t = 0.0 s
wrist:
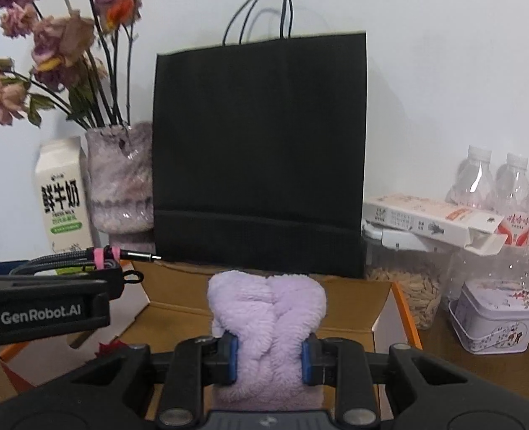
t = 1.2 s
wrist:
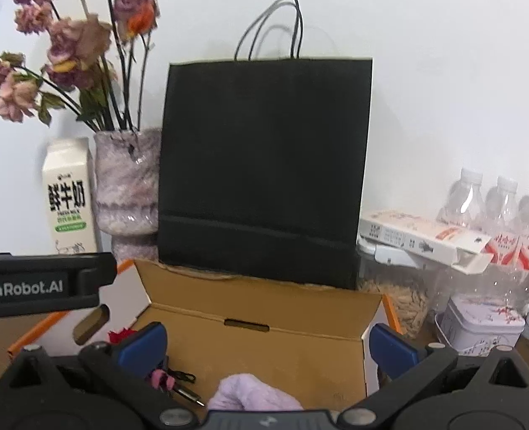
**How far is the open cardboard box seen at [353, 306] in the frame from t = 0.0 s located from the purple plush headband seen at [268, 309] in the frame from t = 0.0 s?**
9.4 in

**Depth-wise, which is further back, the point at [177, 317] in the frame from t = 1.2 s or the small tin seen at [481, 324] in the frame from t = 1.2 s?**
the point at [177, 317] in the frame from t = 1.2 s

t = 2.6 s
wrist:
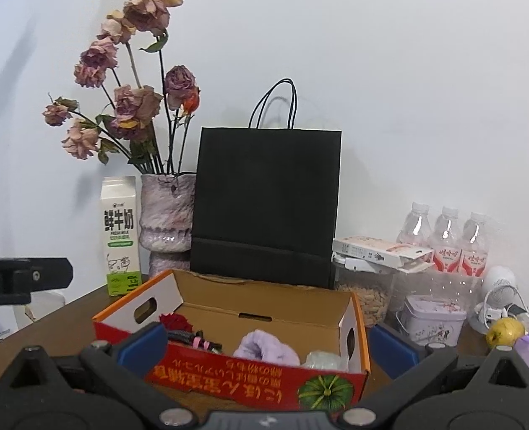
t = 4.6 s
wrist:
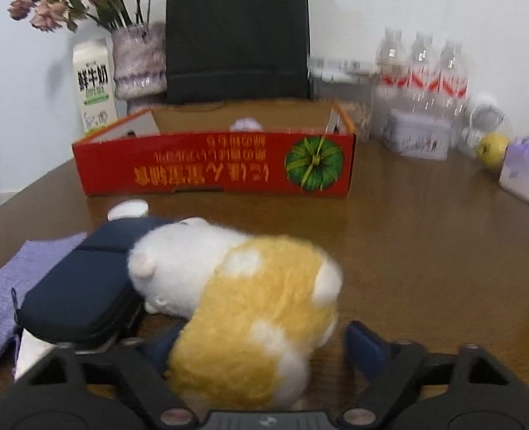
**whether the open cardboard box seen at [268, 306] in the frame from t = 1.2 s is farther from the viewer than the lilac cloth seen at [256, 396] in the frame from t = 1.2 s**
yes

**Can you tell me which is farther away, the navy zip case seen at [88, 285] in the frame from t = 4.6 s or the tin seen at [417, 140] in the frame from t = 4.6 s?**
the tin

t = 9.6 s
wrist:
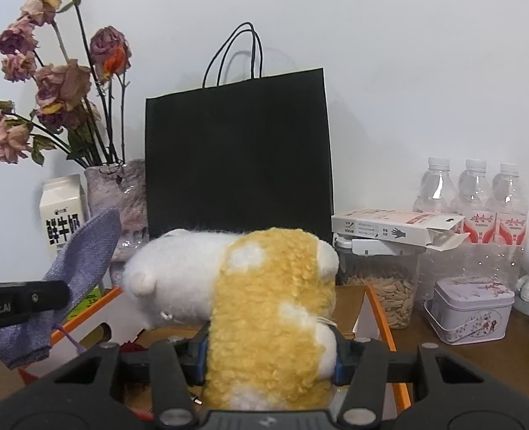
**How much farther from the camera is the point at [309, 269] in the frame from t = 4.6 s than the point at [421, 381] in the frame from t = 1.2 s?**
2.4 in

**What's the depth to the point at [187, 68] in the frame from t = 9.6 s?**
18.9 in

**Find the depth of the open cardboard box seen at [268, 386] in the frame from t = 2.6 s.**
11.3 in

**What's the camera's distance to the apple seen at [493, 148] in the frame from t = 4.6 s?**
15.4 in

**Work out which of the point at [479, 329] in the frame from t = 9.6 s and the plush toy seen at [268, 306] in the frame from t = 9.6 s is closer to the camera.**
the plush toy seen at [268, 306] in the frame from t = 9.6 s

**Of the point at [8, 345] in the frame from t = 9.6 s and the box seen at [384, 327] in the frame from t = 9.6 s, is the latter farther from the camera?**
yes

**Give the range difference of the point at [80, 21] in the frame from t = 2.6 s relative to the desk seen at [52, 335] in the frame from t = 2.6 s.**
12.9 in

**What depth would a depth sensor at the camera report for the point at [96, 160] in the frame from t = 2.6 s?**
29.1 in

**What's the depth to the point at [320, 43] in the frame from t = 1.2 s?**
15.5 in

